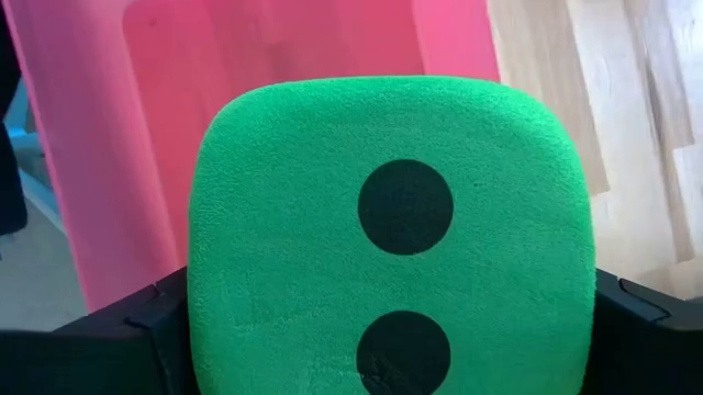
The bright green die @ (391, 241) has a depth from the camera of 62 millimetres.
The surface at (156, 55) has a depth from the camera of 205 millimetres.
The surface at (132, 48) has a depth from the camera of 203 millimetres.
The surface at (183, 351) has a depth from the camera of 67 millimetres.
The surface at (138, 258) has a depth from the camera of 186 millimetres.
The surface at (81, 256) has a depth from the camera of 146 millimetres.
